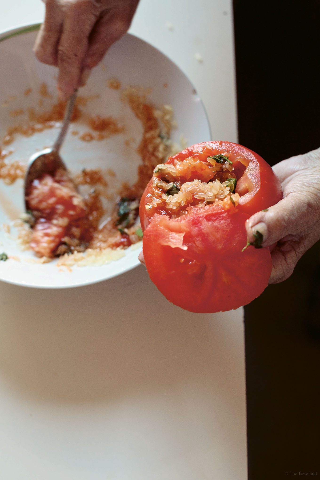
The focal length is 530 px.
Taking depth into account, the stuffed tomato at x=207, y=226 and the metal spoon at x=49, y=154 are 22 cm apart.
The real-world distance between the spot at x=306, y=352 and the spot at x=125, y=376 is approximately 17 cm.
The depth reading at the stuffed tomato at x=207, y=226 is 30 cm.
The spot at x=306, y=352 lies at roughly 48 cm from the camera.
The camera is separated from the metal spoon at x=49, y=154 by 47 cm.
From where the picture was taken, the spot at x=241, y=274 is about 31 cm away.
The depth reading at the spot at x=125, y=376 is 42 cm.
